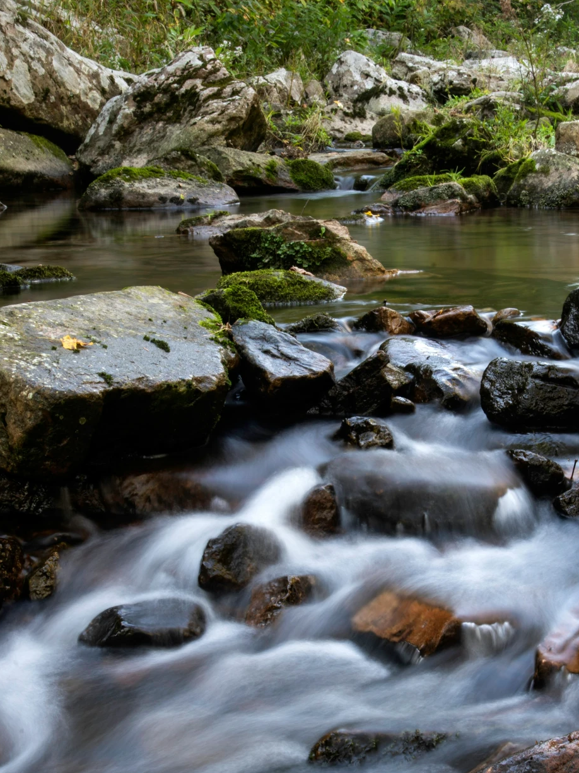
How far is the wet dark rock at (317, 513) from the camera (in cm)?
467.2
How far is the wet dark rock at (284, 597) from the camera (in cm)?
415.2
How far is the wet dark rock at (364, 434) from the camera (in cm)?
525.0
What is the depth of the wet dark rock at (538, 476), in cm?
476.2
